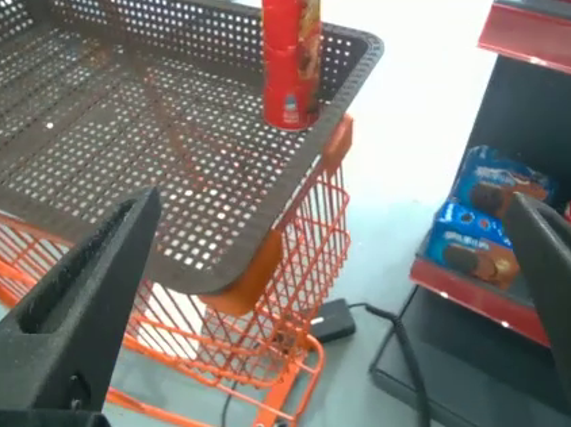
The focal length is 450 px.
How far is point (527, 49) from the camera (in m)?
0.410
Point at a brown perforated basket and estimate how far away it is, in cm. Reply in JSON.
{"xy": [66, 131], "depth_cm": 46.7}
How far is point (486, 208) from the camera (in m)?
0.711
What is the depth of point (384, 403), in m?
0.969
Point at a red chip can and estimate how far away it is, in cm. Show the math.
Location: (291, 49)
Opposite edges: (263, 56), (320, 56)
Span in the image = 320 - 263 = 57 px
Actual span: about 5.4 cm
Depth = focal length * actual span / span in the image = 450 * 5.4 / 57 = 42.6 cm
